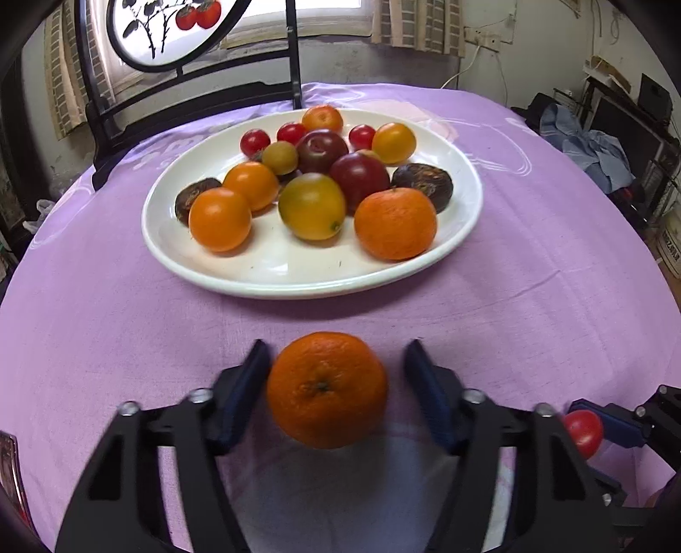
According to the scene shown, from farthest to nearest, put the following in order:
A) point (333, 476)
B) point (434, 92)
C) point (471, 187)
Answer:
point (434, 92)
point (471, 187)
point (333, 476)

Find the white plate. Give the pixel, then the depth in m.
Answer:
[272,272], 0.143 m

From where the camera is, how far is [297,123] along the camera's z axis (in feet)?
0.734

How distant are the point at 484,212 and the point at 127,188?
38.7 cm

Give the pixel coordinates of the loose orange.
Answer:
(326, 389)

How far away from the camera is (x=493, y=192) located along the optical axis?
0.659 feet

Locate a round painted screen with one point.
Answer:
(170,30)

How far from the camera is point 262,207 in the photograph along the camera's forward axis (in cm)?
16.5

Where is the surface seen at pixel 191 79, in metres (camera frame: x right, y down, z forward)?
(-0.210, -0.290, 0.249)

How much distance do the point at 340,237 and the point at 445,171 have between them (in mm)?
93

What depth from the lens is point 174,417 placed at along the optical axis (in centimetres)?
6.2

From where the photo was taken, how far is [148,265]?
15.8cm

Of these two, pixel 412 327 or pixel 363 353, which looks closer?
pixel 363 353

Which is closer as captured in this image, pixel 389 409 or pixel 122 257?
pixel 389 409

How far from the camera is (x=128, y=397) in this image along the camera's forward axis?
0.101 meters

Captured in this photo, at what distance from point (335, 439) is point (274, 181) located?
0.503 feet

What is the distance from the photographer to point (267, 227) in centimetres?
16.5

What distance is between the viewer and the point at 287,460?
91 mm

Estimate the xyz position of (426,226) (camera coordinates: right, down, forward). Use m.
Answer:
(0.045, -0.027, 0.124)

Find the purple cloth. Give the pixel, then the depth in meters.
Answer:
(531, 297), 0.137 meters

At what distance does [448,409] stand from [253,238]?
144 mm
